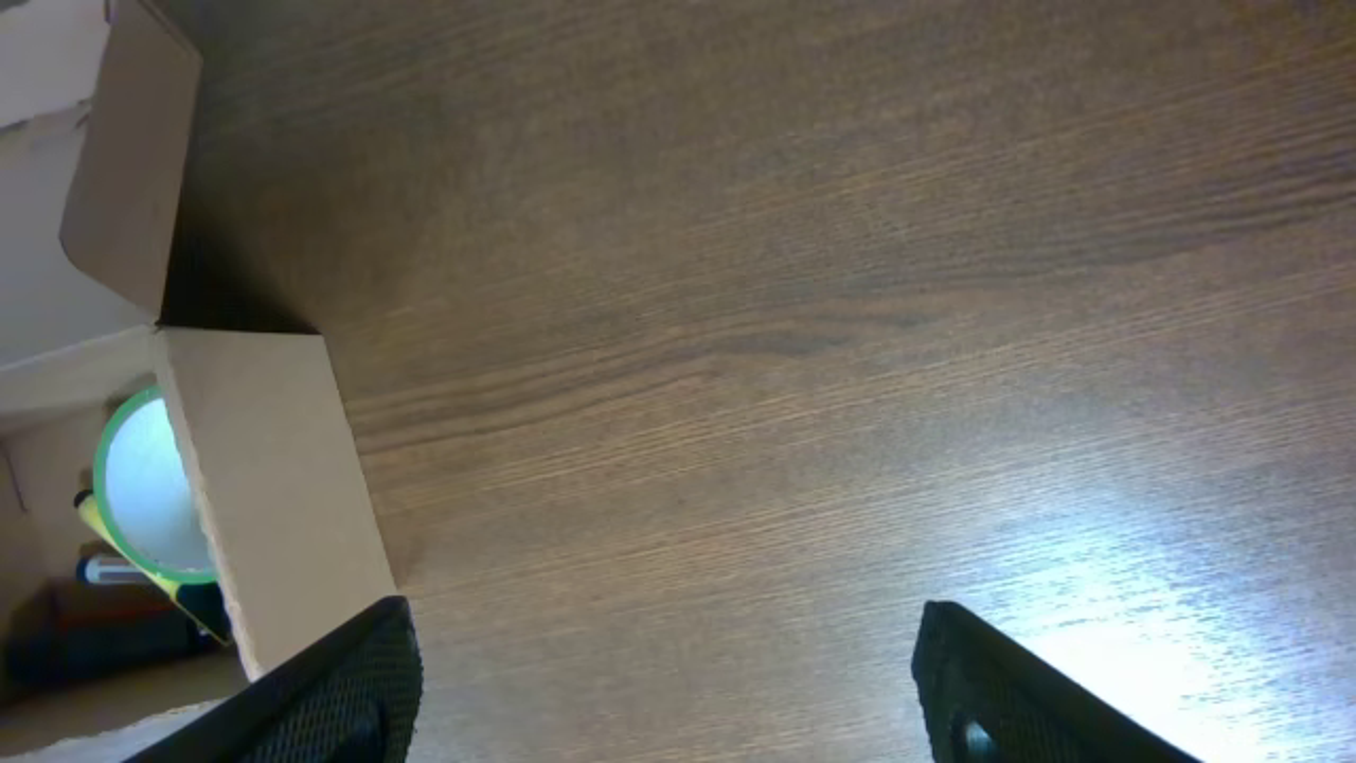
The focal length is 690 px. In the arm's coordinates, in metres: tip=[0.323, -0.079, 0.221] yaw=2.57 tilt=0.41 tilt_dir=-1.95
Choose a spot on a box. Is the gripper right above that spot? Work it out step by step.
Box: pixel (246, 382)
Where the gripper would land: (715, 440)
Gap right in the image ≈ -0.192 m
Gap up in the image ≈ 0.027 m
Image right, in the arm's axes = (cos(yaw), sin(yaw)) = (cos(2.57), sin(2.57)) = (-0.841, 0.541)
Image up, in the arm's axes = (-sin(yaw), cos(yaw)) = (-0.541, -0.841)
Move = gap right × image right + gap up × image up = -0.192 × (-0.841, 0.541) + 0.027 × (-0.541, -0.841) = (0.147, -0.127) m
Target = tip + move = (0.323, -0.079) + (0.147, -0.127) = (0.470, -0.206) m
Distance to move = √(0.147² + (-0.127)²) = 0.194 m
Lined up (within 0.02 m)? 0.194 ≥ 0.02, so no
